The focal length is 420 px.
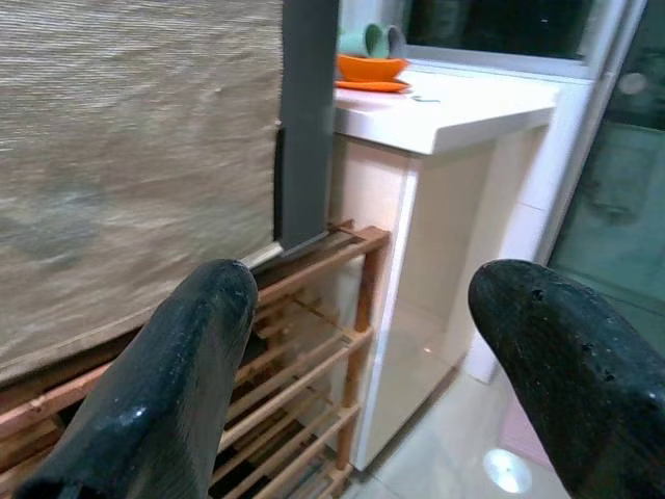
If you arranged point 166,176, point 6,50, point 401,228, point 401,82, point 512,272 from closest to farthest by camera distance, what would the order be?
1. point 512,272
2. point 6,50
3. point 166,176
4. point 401,228
5. point 401,82

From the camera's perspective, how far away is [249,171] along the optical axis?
40.3cm

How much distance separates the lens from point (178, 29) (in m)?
0.304

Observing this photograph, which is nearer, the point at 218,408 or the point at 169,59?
the point at 218,408

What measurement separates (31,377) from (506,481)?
0.981 meters

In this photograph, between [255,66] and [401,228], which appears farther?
[401,228]

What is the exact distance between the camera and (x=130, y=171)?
0.309 m

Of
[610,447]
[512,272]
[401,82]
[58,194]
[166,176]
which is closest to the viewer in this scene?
[610,447]

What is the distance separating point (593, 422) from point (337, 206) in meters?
0.622

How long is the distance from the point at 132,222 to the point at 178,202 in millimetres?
42

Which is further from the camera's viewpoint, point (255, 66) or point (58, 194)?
point (255, 66)

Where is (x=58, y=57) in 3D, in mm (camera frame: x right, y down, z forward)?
(-167, -112, 254)

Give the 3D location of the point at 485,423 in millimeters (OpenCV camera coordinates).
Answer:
(399, 469, 1053)

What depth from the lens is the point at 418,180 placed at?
0.586 meters

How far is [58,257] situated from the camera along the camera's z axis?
289 millimetres

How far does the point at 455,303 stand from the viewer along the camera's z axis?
92.3cm

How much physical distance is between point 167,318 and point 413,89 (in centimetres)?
90.1

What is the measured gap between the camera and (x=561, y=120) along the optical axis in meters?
0.918

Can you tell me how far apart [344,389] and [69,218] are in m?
0.595

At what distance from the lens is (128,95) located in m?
0.291

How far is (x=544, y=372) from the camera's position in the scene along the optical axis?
0.075m

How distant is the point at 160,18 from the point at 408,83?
732 mm

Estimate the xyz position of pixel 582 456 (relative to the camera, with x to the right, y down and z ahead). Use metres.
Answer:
(0.041, 0.035, 0.067)
